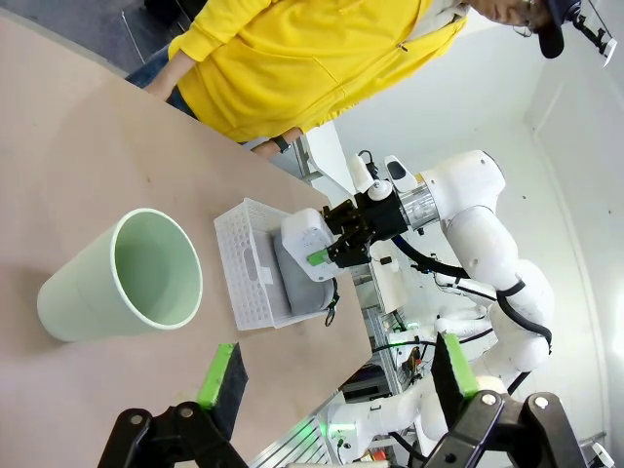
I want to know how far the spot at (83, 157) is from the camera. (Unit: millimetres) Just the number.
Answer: 361
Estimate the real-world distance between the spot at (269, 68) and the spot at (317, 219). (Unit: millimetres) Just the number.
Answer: 322
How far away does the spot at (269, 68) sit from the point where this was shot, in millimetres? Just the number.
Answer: 638
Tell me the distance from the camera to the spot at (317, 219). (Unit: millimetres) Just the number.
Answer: 586
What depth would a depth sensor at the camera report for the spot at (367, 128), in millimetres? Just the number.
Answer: 3004
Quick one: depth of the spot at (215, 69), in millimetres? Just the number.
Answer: 646
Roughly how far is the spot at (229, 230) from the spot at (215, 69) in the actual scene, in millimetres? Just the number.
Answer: 348
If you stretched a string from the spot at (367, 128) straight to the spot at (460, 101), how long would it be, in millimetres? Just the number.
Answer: 901
